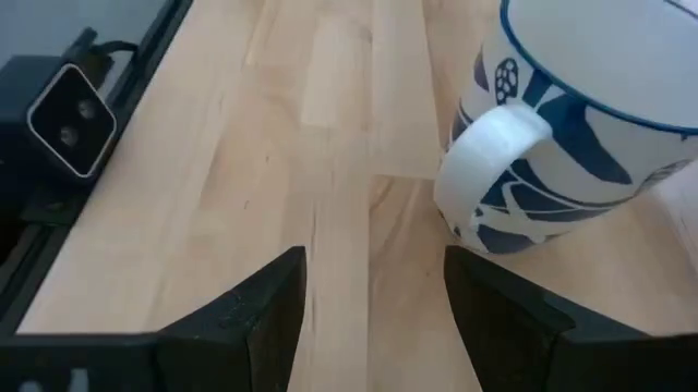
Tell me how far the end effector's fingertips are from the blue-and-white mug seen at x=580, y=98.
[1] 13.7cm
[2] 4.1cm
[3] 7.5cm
[3]

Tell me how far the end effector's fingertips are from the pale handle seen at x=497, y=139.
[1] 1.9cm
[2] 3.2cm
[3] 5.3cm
[3]

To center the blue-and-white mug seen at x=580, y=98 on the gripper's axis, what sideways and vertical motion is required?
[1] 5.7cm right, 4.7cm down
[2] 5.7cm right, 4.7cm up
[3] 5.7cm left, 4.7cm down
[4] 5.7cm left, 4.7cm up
[2]

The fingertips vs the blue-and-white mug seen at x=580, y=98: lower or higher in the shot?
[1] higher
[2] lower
[2]

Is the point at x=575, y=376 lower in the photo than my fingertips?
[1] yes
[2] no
[1]

